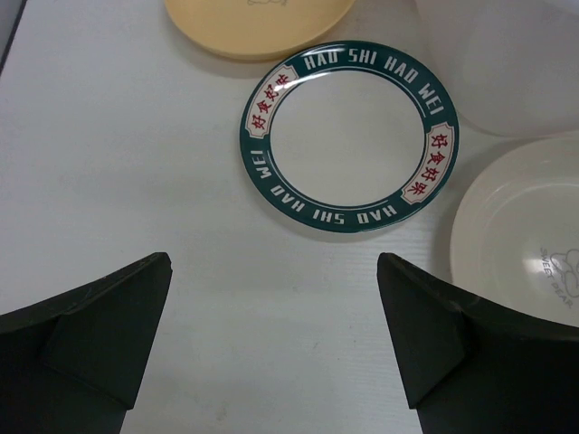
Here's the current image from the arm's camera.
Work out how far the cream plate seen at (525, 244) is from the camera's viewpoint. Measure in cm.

Somewhere near 27 cm.

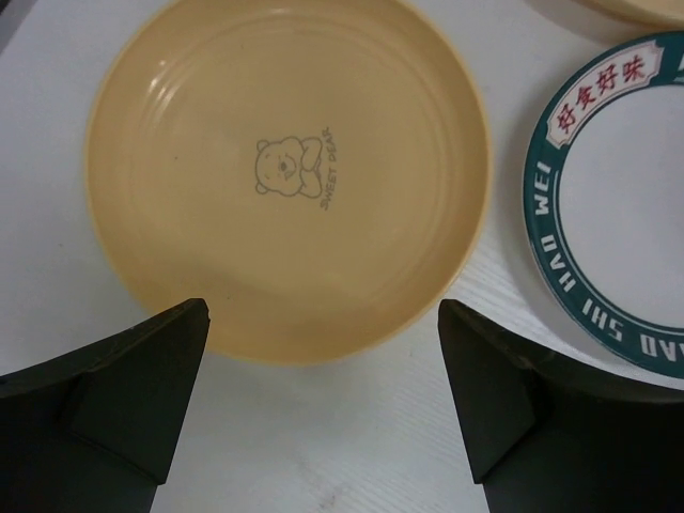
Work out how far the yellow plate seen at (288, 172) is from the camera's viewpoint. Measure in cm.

Somewhere near 23 cm.

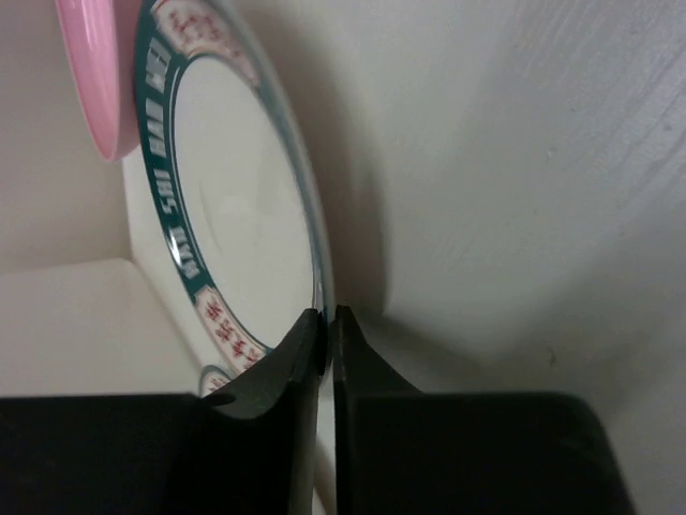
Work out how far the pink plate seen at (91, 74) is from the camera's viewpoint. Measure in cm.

Somewhere near 32 cm.

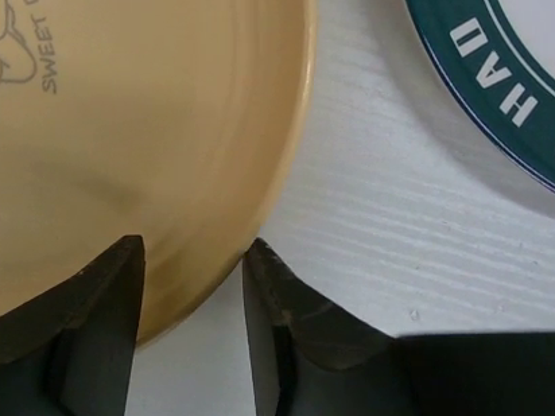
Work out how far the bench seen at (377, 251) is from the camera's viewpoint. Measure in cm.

Somewhere near 16 cm.

